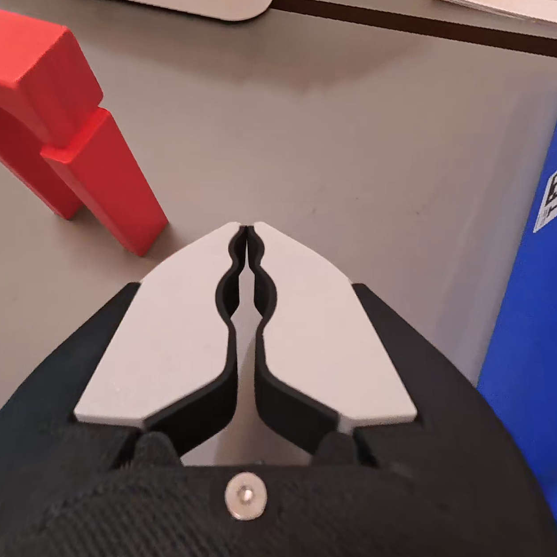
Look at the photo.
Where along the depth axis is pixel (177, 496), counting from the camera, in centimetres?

Its depth is about 5.2 cm.

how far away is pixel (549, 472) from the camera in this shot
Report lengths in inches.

It's 4.4 in away.

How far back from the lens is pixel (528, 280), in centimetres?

Maybe 18.4 cm.

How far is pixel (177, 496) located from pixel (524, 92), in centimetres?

Looks like 32.0 cm.

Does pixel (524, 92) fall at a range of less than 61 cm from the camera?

Yes.

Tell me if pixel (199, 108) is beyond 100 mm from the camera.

Yes.

